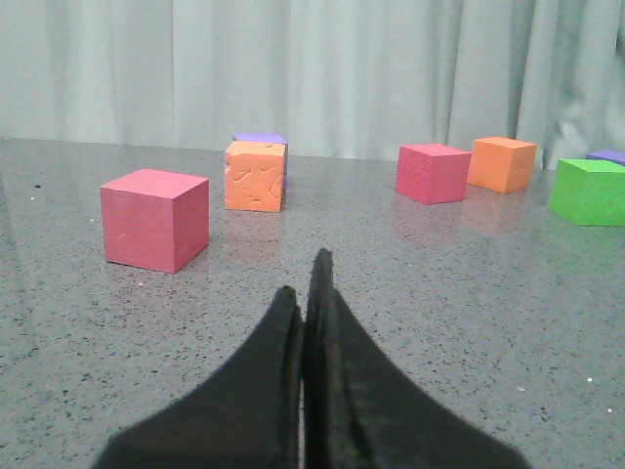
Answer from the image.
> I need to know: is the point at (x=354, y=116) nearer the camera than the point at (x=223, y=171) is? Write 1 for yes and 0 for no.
0
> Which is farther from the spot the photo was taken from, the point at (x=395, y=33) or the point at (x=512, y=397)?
The point at (x=395, y=33).
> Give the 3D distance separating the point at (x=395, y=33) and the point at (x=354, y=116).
5.4 in.
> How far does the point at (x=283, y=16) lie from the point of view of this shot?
28.9 in.
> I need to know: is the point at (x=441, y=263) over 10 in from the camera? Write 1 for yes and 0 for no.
1
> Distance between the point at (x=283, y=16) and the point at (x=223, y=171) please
10.5 in.
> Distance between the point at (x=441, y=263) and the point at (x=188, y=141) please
20.1 in.
